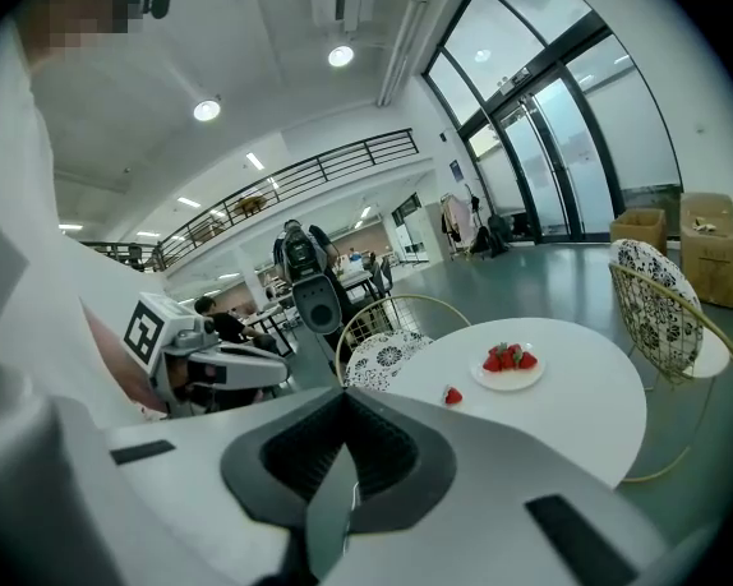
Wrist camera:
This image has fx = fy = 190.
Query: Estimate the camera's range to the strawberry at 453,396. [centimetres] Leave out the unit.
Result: 30.9
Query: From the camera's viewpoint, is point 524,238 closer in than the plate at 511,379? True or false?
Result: False
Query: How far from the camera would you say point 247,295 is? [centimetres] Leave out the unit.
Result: 451.0
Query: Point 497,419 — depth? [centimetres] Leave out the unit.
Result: 24.1
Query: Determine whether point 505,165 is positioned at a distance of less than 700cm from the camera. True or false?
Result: True
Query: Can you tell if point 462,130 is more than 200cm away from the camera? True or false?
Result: True
